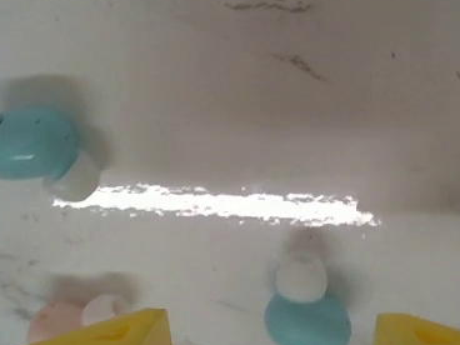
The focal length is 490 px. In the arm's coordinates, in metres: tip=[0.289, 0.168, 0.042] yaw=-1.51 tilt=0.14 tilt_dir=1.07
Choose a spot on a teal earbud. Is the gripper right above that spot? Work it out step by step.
Teal earbud: at (308, 323)
Going straight down, the gripper lands at: (289, 245)
Error right in the image: about 0.005 m
Error up in the image: about -0.014 m
Image right, in the arm's axes = (cos(yaw), sin(yaw)) = (cos(-1.51), sin(-1.51)) = (0.061, -0.998)
Image up, in the arm's axes = (-sin(yaw), cos(yaw)) = (0.998, 0.061)
Move = error right * image right + error up * image up = 0.005 * (0.061, -0.998) + (-0.014) * (0.998, 0.061) = (-0.014, -0.006) m
Goal = tip + move = (0.289, 0.168) + (-0.014, -0.006) = (0.275, 0.162) m
Distance to move = sqrt((-0.014)^2 + (-0.006)^2) = 0.015 m
Lined up (within 0.02 m)? 0.015 < 0.02, so yes
